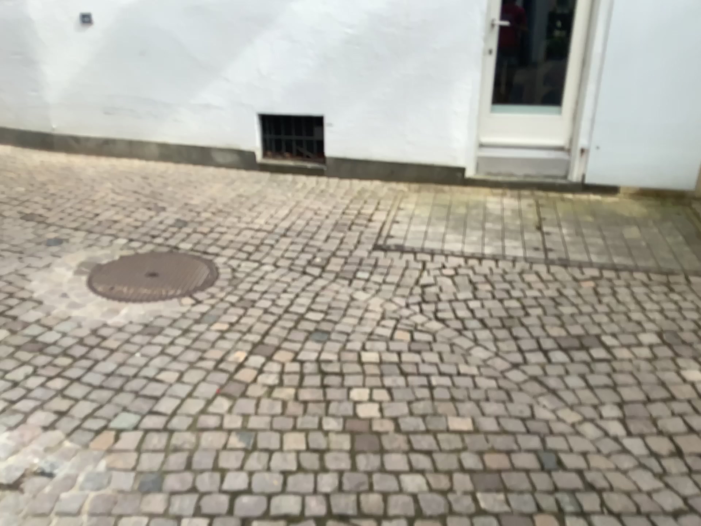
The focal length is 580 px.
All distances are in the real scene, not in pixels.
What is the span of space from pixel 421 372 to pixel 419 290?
0.83 metres

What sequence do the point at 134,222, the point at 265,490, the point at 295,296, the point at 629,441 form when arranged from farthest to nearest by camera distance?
the point at 134,222 → the point at 295,296 → the point at 629,441 → the point at 265,490

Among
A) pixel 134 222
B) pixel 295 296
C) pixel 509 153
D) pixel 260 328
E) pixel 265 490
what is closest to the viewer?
pixel 265 490

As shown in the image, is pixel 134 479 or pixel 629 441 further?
pixel 629 441

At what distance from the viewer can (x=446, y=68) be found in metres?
4.50

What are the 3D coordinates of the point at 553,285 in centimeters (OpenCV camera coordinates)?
(120, 12, 332)

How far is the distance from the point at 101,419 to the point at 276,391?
2.19 ft

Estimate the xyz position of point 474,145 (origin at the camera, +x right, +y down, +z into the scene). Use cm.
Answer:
(104, -95, 468)

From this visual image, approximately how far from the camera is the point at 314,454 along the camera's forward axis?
6.72ft

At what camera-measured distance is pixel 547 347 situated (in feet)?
9.02

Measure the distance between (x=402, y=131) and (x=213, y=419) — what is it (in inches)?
127

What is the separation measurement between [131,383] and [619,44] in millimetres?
3876

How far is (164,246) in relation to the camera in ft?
12.5

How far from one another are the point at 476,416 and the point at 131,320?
5.65ft

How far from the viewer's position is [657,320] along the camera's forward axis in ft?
9.69

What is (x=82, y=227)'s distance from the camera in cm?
402

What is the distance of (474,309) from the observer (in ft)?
10.1

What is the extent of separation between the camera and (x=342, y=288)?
131 inches

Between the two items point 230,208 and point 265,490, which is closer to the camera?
point 265,490

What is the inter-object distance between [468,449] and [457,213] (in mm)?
2424

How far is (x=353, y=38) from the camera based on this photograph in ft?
15.0

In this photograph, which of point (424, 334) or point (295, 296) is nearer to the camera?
point (424, 334)

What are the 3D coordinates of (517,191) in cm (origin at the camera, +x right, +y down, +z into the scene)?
(137, -57, 459)
